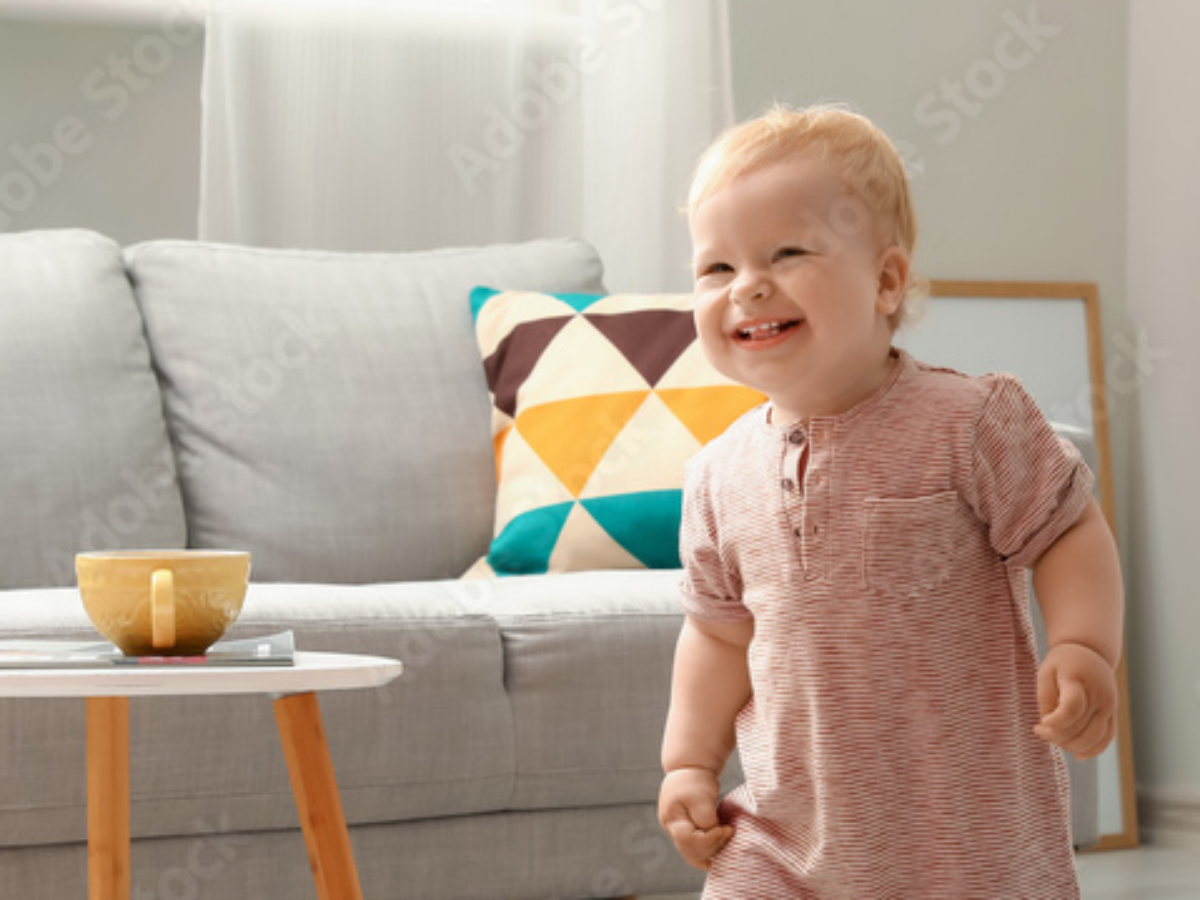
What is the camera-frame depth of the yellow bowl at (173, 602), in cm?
183.2
